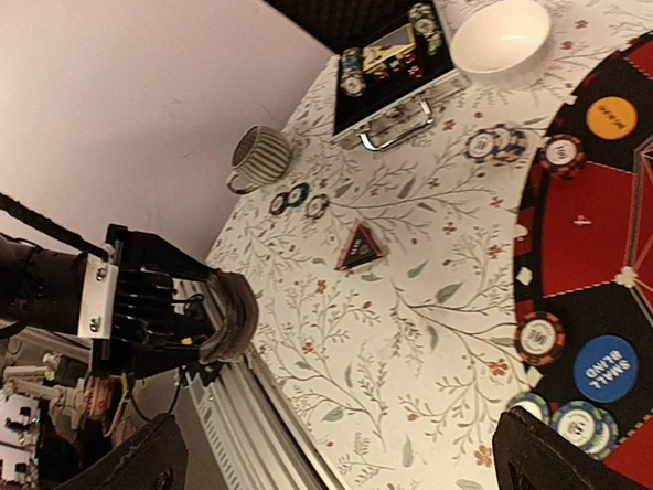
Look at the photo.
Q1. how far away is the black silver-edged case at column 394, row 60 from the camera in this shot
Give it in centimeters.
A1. 50.9 centimeters

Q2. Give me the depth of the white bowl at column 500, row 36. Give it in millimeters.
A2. 346 millimeters

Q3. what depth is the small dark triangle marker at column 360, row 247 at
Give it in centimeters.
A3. 43.1 centimeters

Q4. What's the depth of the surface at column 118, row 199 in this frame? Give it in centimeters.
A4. 67.5 centimeters

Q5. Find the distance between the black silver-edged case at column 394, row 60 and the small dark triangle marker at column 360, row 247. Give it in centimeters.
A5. 29.6 centimeters

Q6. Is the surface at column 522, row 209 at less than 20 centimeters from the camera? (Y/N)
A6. N

